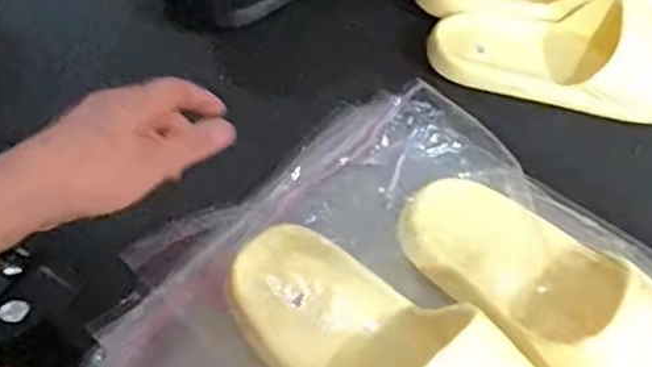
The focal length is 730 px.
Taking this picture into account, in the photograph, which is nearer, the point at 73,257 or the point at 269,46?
the point at 73,257

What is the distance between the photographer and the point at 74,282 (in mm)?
568

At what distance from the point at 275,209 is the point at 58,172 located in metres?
0.188

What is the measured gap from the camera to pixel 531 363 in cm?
43.4

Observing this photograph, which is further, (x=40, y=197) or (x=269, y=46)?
(x=269, y=46)

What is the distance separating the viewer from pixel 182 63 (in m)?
0.620

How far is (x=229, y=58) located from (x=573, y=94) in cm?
29.5

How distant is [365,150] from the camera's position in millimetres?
556

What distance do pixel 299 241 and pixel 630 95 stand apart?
0.316 metres

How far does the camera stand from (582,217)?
500 millimetres

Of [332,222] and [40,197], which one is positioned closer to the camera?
[40,197]

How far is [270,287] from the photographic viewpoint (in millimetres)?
462

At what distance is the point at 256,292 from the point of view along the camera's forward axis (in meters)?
0.459

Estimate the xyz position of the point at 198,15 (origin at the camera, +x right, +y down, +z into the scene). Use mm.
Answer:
(-110, -145, 616)

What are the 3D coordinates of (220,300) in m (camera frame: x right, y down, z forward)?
(-0.070, 0.077, 0.489)

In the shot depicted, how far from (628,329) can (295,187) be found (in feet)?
0.767

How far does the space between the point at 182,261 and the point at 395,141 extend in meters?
0.184

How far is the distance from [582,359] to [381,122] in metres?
0.223

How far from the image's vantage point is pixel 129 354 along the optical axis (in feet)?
1.494

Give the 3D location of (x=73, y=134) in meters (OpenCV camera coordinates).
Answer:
(-0.131, -0.025, 0.373)

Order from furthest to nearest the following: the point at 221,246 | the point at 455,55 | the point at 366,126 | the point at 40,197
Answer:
the point at 455,55 → the point at 366,126 → the point at 221,246 → the point at 40,197

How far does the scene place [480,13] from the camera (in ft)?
2.156

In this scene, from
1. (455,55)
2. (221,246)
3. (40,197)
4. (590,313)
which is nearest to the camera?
(40,197)
